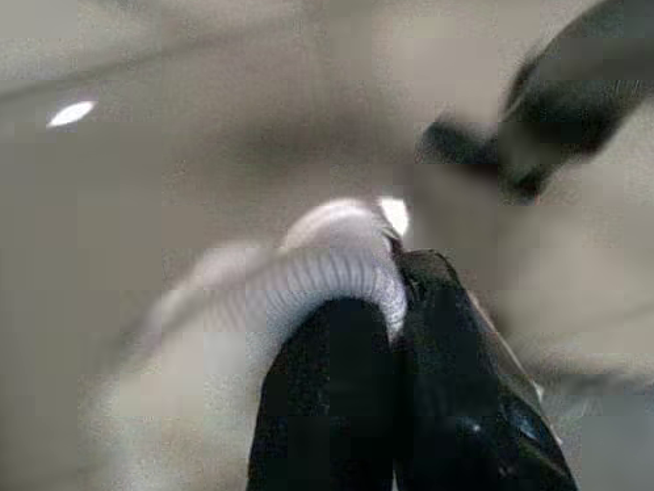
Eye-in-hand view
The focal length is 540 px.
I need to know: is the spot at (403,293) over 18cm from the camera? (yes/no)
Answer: No
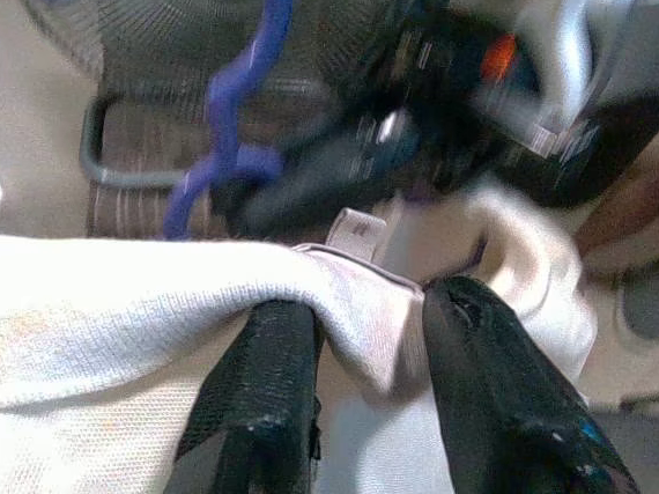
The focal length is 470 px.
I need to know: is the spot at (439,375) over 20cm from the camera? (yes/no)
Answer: No
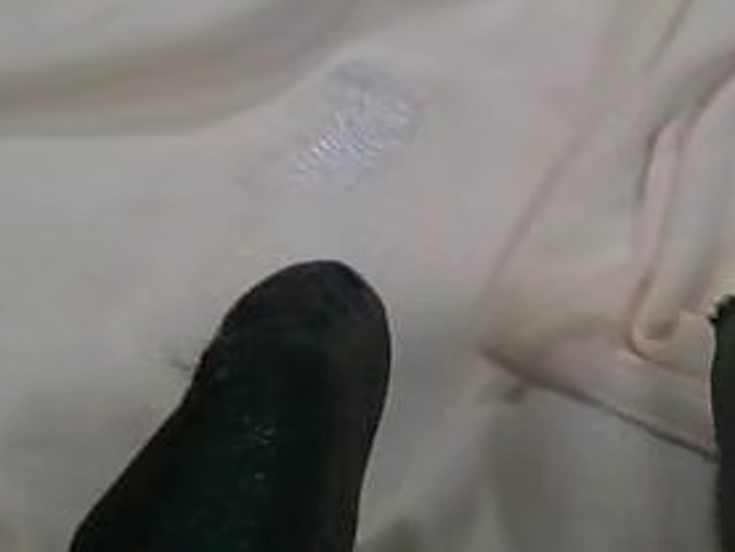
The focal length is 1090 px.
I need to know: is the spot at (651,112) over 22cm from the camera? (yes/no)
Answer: No
